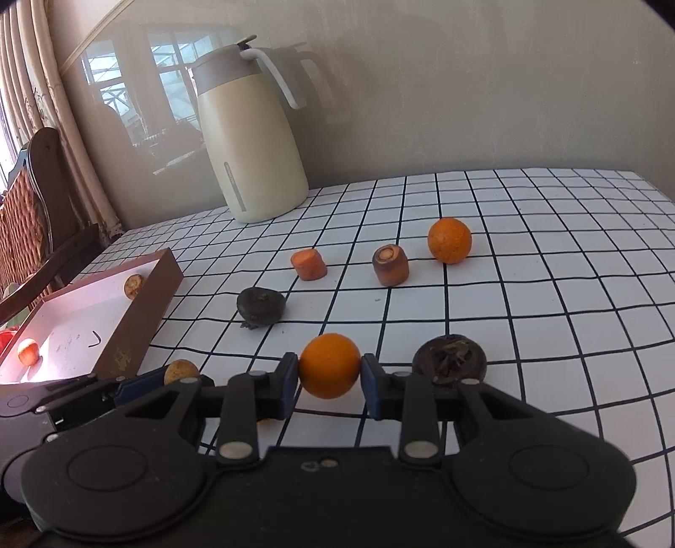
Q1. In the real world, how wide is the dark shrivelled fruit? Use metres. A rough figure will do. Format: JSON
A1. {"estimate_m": 0.04}

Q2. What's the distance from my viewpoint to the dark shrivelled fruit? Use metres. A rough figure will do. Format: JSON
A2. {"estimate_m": 0.25}

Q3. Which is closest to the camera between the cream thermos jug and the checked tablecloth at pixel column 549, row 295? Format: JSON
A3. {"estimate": "checked tablecloth"}

